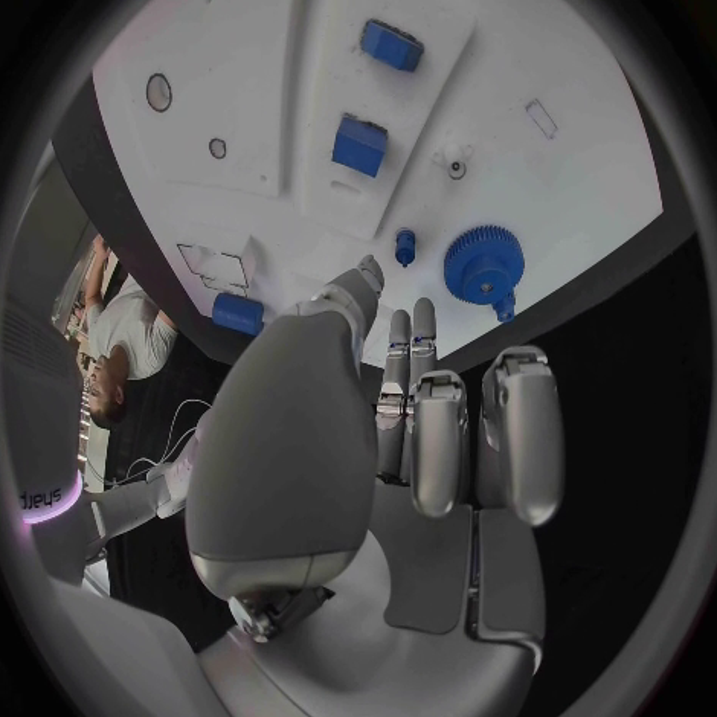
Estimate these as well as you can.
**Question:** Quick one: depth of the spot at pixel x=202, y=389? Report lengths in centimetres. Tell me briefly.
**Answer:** Approximately 111.9 cm.

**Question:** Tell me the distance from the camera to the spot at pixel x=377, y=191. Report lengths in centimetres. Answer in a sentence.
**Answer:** I'd estimate 10.3 cm.

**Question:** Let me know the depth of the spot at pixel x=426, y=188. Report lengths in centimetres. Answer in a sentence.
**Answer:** It's 10.2 cm away.

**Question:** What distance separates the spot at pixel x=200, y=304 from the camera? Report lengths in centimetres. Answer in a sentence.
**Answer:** That's 25.8 cm.

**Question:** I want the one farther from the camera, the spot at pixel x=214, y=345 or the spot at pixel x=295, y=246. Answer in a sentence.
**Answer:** The spot at pixel x=214, y=345 is more distant.

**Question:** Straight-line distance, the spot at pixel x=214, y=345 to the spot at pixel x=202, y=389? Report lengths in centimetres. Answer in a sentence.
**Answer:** The distance is about 97.6 cm.

